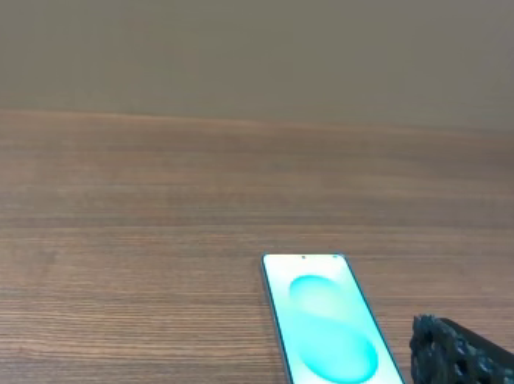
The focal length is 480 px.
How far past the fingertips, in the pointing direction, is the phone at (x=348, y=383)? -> 13.0 centimeters
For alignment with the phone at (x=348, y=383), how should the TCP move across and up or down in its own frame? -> right 9.0 centimeters / down 16.8 centimeters
